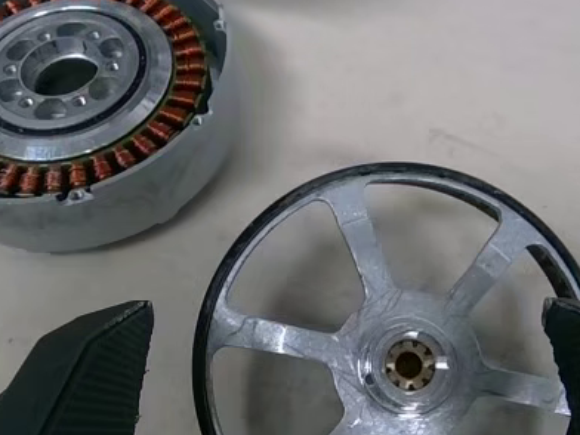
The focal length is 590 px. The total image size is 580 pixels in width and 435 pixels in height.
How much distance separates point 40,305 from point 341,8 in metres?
0.128

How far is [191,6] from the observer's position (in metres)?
0.167

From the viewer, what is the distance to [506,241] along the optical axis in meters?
0.117

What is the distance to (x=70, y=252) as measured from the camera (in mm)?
153

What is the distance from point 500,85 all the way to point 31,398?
15.7cm

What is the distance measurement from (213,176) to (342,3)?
7.5 cm

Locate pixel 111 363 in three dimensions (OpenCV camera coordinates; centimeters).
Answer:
(-2.5, 2.0, 8.0)

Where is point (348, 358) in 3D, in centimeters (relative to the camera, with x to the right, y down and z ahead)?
(1.1, 2.7, 11.1)

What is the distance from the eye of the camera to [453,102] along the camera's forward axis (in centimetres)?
17.3

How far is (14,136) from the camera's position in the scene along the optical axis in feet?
0.478

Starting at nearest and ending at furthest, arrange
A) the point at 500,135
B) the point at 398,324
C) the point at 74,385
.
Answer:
the point at 74,385 → the point at 398,324 → the point at 500,135

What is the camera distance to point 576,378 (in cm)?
9.1

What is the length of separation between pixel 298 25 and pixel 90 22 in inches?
2.48

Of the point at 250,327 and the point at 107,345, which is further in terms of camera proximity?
the point at 250,327

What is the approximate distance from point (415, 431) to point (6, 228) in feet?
0.345

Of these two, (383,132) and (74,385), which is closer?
(74,385)

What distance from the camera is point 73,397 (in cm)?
6.6

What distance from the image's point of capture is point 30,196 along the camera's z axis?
13.9cm

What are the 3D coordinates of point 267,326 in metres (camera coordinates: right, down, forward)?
(-0.004, 0.022, 0.115)

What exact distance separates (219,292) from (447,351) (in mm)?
46

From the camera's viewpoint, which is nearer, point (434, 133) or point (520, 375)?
point (520, 375)

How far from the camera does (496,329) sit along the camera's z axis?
138 mm

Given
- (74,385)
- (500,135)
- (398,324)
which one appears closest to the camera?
(74,385)
